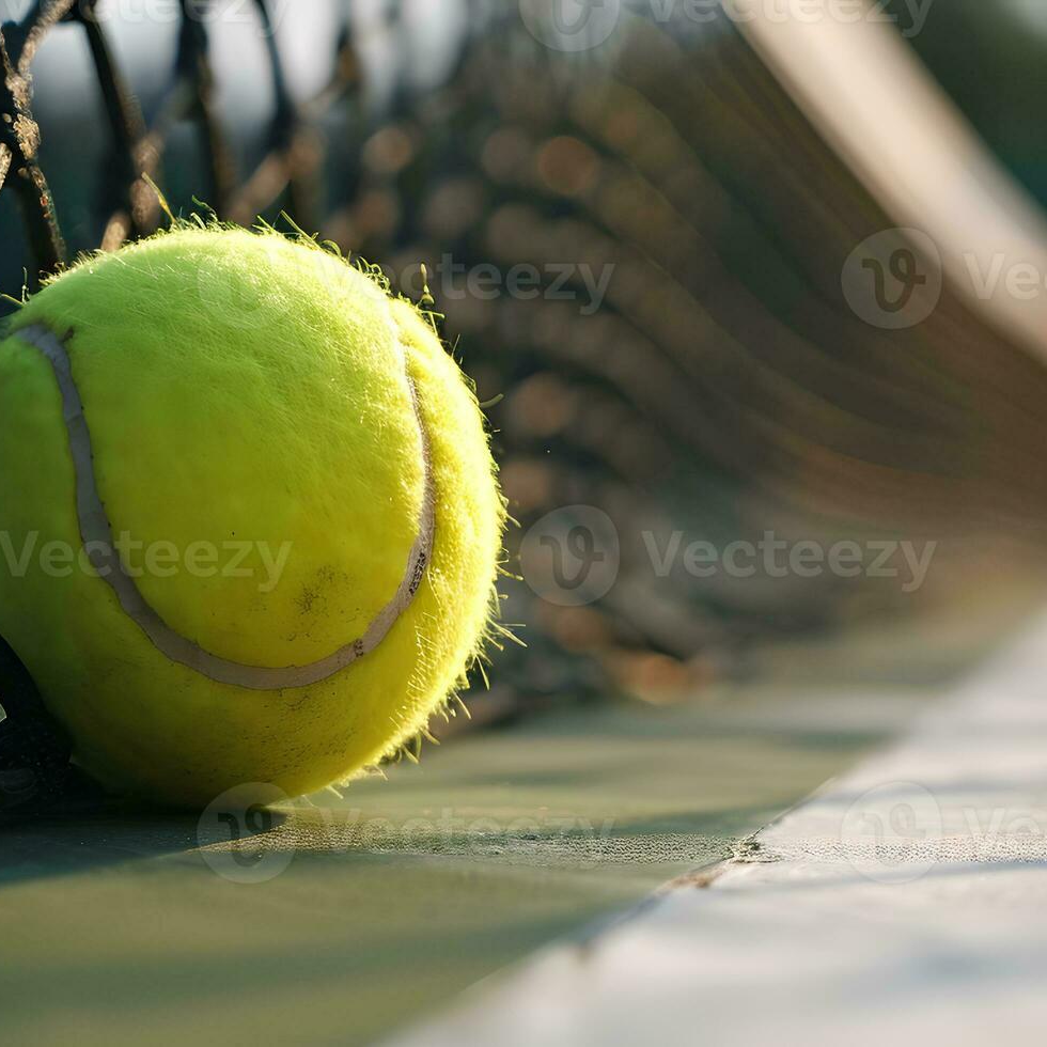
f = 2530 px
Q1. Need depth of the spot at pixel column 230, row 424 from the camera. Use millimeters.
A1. From where the picture was taken, the spot at pixel column 230, row 424 is about 287 mm away.

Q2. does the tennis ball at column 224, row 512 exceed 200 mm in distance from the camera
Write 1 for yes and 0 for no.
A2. 1

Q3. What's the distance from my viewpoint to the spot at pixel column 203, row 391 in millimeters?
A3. The depth at the spot at pixel column 203, row 391 is 289 mm.

